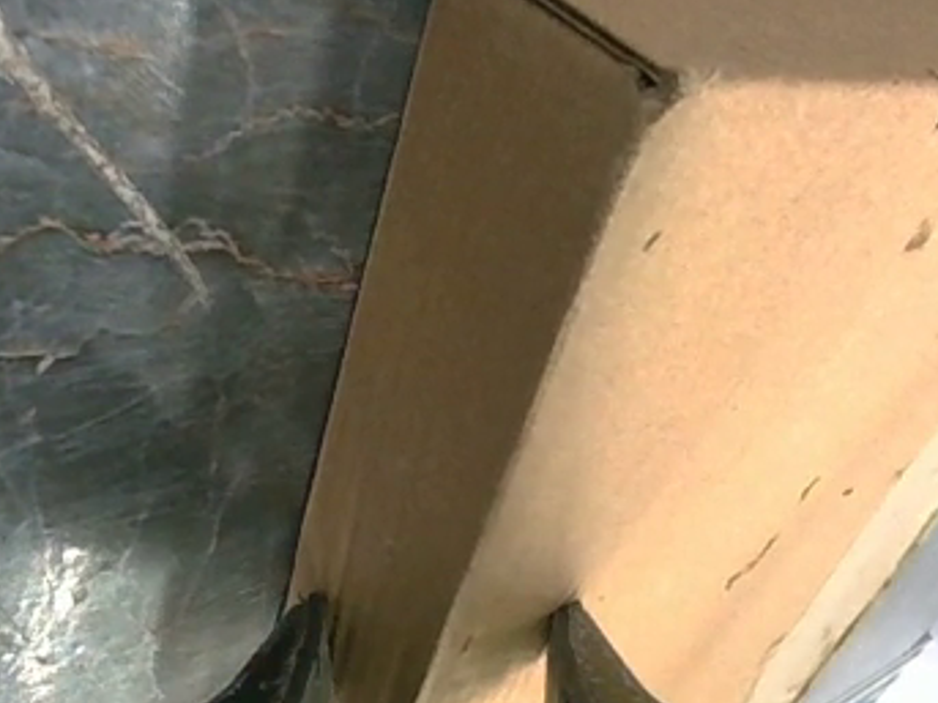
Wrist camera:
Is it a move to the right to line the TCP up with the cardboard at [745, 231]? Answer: yes
